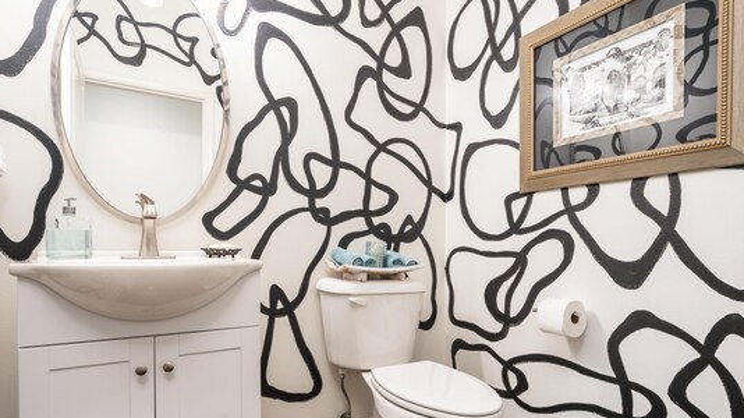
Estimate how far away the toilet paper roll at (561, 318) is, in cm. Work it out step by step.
Edges: (536, 318), (587, 318)
True size ≈ 17.2 cm
Apparent size = 587 - 536 = 51 px
Focal length ≈ 400 px
Distance = focal length × true size / apparent size = 400 × 17.2 / 51 = 134.9 cm
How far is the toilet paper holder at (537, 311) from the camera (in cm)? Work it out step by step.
Edges: (534, 313), (579, 315)
True size ≈ 15.2 cm
Apparent size = √((579 - 534)² + (315 - 313)²) = 45 px
Distance = focal length × true size / apparent size = 400 × 15.2 / 45 = 135.1 cm
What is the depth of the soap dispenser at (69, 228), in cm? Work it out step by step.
Edges: (69, 197), (69, 258)
True size ≈ 18.6 cm
Apparent size = 258 - 197 = 61 px
Distance = focal length × true size / apparent size = 400 × 18.6 / 61 = 122.0 cm
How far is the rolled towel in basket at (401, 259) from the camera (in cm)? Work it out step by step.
Edges: (385, 262), (418, 262)
True size ≈ 13.8 cm
Apparent size = 418 - 385 = 33 px
Distance = focal length × true size / apparent size = 400 × 13.8 / 33 = 167.3 cm
